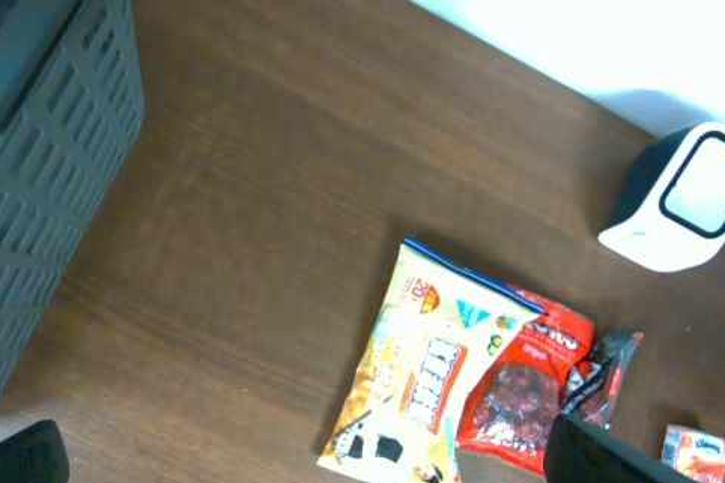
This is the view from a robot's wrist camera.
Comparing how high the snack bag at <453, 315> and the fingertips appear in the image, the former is higher.
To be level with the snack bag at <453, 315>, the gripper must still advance 12 in.
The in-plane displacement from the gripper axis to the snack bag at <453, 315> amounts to 5 in right and 6 in down.
